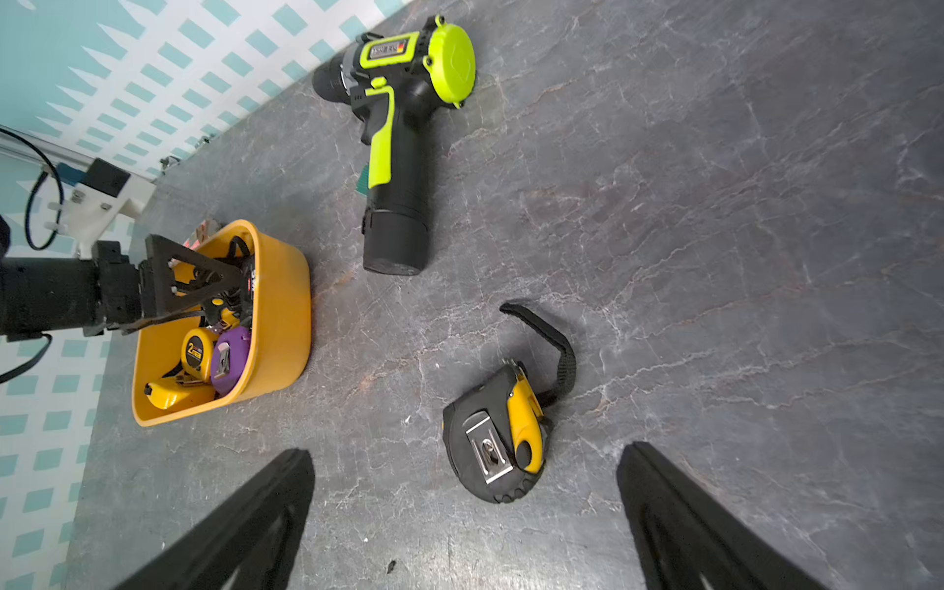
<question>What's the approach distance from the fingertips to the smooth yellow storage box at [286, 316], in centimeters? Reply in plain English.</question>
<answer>Ignoring sideways offset, the smooth yellow storage box at [286, 316] is ahead of the fingertips along the tool axis by 19.9 centimetres.</answer>
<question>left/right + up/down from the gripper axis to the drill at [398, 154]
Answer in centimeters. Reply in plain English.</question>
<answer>To center the drill at [398, 154] on the tool axis, the gripper moves 5.4 centimetres left and 5.8 centimetres up.</answer>
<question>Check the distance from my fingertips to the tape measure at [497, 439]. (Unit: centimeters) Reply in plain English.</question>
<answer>The distance separating the tape measure at [497, 439] from the fingertips is 10.1 centimetres.</answer>
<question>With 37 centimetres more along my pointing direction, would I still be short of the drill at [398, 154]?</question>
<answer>no</answer>
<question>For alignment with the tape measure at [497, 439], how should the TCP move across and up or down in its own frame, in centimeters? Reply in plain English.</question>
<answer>To center the tape measure at [497, 439] on the tool axis, the gripper moves 1.8 centimetres right and 7.0 centimetres down.</answer>
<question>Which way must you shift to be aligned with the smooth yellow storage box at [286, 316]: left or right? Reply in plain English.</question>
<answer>The side of the gripper that the smooth yellow storage box at [286, 316] is on is the left.</answer>
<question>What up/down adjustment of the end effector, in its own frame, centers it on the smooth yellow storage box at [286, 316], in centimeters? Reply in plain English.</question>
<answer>In the gripper's frame, the vertical correction needed to align with the smooth yellow storage box at [286, 316] is 7.4 centimetres down.</answer>
